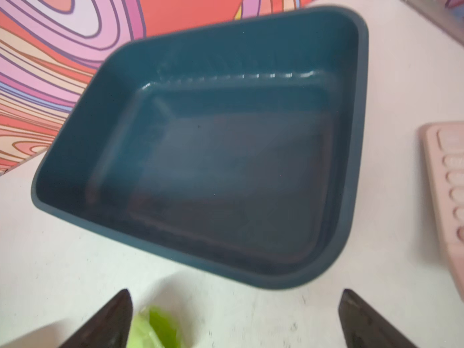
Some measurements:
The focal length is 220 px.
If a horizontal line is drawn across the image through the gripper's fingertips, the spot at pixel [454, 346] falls below it.
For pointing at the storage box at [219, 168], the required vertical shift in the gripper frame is down.
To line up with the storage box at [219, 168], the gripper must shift left.
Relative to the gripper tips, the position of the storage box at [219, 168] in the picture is higher.
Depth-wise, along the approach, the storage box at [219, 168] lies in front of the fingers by 183 millimetres.
